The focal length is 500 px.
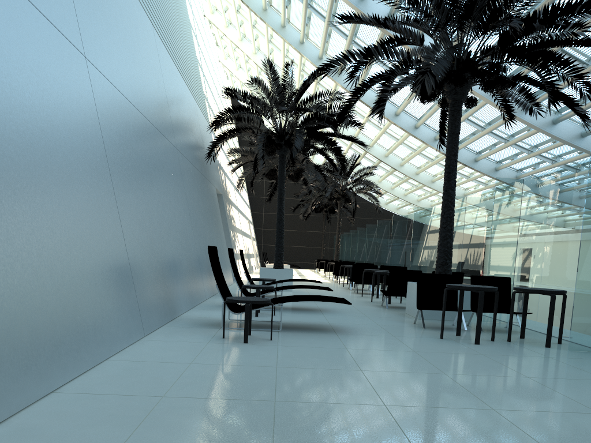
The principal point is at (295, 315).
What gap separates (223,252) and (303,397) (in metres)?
12.6

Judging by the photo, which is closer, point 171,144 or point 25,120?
point 25,120

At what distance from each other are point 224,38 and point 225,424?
103 feet

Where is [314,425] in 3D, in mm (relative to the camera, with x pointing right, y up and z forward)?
(120, -709, 3232)

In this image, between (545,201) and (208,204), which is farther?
(208,204)

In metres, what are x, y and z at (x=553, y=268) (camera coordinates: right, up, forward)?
(4.09, 0.74, 7.99)

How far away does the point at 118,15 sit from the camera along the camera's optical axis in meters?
7.66

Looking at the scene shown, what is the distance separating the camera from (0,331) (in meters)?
3.15

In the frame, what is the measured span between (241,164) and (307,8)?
20.8 ft

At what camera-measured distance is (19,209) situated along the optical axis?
366cm

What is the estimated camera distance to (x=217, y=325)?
290 inches

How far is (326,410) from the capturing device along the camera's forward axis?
3546mm

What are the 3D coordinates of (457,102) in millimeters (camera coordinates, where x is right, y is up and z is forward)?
(3032, 3986, 9424)

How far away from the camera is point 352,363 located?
520cm

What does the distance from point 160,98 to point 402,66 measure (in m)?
4.64

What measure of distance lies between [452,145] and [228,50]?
1031 inches

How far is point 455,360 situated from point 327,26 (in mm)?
15819

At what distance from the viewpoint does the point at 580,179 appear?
7.37 m

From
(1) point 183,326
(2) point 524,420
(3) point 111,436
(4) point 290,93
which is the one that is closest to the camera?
(3) point 111,436

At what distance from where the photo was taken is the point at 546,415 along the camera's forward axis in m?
3.70

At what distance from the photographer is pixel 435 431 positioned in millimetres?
3223

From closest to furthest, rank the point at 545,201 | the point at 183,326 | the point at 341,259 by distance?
the point at 183,326
the point at 545,201
the point at 341,259

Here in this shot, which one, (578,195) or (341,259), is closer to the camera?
(578,195)
